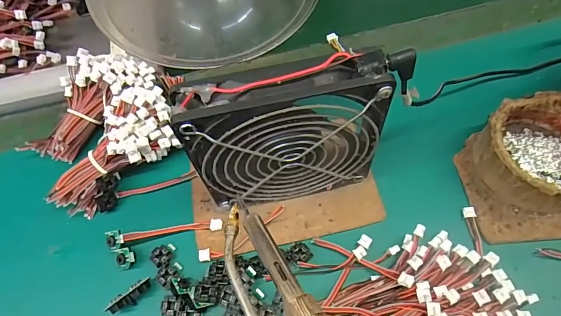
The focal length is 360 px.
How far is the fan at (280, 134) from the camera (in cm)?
23.7
